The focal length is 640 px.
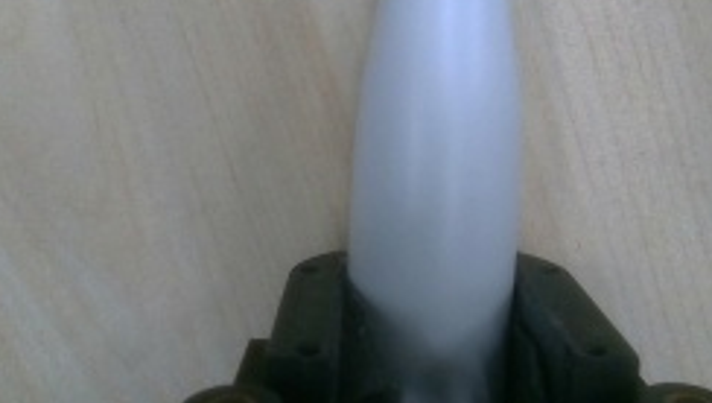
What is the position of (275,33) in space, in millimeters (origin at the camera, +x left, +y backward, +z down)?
(13, -105, -27)

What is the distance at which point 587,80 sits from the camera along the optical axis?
0.10 meters

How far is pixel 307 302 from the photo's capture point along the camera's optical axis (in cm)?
8.2

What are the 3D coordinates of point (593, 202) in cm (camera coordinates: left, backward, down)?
(-4.0, -10.7, 0.0)

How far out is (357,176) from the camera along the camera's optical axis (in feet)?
0.29

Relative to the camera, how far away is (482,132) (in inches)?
3.18

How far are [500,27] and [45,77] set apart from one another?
0.07 m

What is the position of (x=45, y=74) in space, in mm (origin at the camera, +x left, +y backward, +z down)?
(52, -108, -21)

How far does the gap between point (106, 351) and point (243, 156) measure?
0.05m

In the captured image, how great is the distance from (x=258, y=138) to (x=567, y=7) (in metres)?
0.05

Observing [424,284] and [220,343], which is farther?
[220,343]

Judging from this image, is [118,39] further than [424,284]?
Yes

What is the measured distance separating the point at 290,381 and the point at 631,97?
0.236ft

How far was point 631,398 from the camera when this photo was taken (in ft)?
0.23

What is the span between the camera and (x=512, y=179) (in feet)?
0.28

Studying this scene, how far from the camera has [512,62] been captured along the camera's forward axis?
3.38 inches

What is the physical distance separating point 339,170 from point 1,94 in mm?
58

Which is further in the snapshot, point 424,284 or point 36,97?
point 36,97

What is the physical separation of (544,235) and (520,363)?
0.101ft

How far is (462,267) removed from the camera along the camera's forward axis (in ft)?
0.27

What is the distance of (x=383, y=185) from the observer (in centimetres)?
8.3
